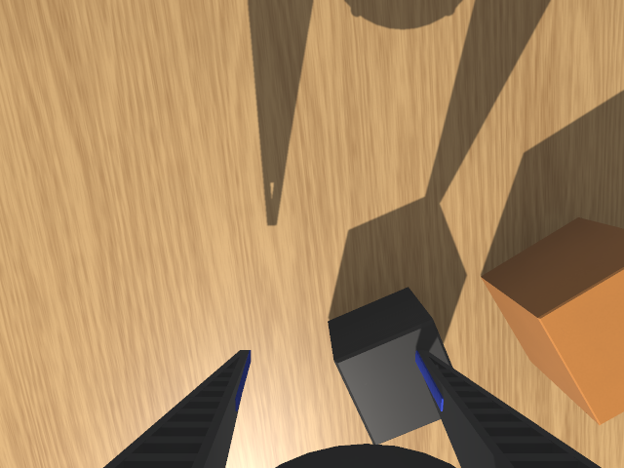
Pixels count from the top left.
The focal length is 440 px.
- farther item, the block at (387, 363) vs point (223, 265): point (223, 265)
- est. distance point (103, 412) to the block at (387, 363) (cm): 14.5
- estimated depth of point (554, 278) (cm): 17.2
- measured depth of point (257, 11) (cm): 18.3
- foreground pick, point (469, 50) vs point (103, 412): point (469, 50)
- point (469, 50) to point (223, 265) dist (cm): 14.4
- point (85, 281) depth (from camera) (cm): 20.3
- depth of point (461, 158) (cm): 19.7
